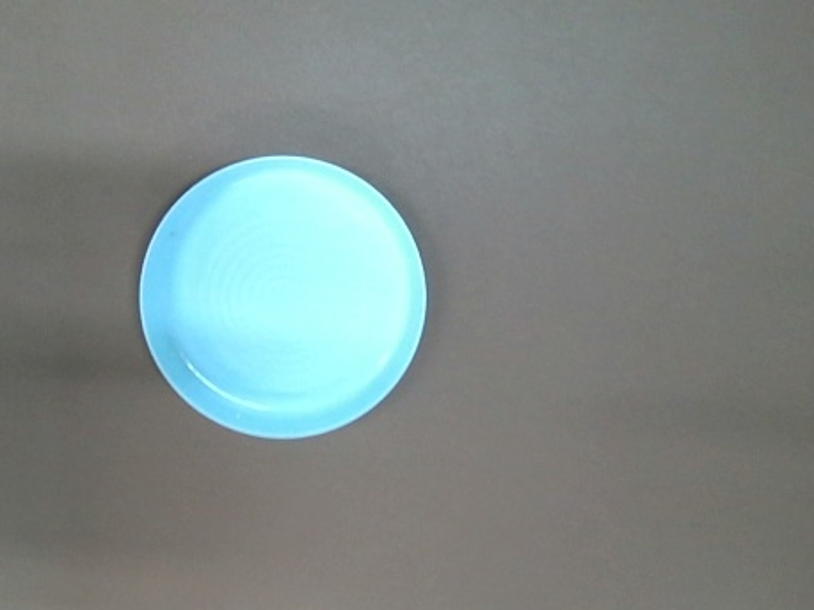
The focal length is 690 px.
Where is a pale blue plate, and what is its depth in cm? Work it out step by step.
Pixel: (281, 297)
Edge pixels: (139, 297), (425, 297)
Apparent size = 425 - 139 = 286 px
True size: about 18.7 cm
Distance = focal length * true size / apparent size = 690 * 18.7 / 286 = 45.1 cm
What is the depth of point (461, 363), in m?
0.480
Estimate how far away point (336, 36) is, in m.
0.402
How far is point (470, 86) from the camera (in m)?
0.414
